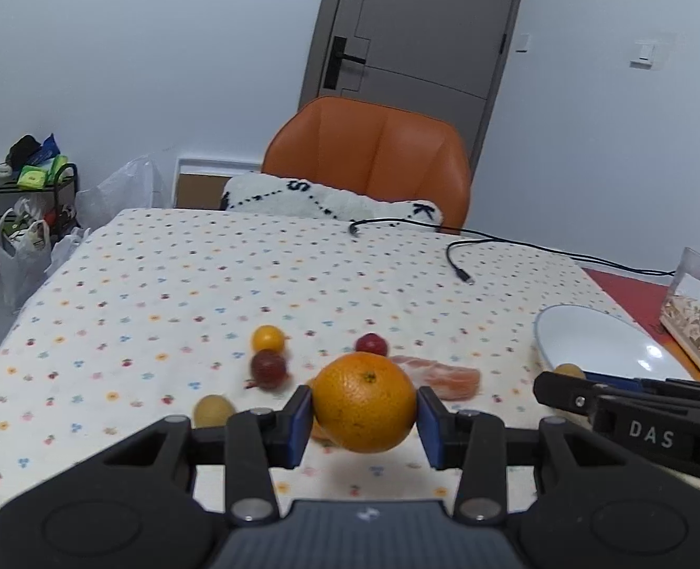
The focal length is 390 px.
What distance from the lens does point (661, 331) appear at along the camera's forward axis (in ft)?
1.51

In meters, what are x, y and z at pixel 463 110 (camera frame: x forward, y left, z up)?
(1.661, -0.527, 0.830)

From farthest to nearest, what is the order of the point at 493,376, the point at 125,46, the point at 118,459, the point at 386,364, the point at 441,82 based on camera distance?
the point at 441,82
the point at 125,46
the point at 493,376
the point at 386,364
the point at 118,459

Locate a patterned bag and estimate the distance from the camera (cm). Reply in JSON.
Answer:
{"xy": [699, 319], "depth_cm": 39.6}

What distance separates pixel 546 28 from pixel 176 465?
185.2 cm

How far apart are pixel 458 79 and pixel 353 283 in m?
1.60

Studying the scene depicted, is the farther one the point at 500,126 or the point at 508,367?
the point at 500,126

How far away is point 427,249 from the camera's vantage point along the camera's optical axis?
512 millimetres

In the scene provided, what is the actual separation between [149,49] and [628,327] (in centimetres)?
181.2

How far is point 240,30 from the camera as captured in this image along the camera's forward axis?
1323mm

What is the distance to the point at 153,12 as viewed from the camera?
1.19 metres

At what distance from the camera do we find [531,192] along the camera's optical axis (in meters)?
1.40

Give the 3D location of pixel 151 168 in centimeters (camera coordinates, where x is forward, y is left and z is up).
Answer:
(135.8, 79.0, 46.7)

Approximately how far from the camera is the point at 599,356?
1.095 feet

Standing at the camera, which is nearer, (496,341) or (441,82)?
(496,341)

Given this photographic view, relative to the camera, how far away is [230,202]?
793 mm

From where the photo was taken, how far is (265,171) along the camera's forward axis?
33.47 inches

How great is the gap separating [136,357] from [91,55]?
5.701 ft
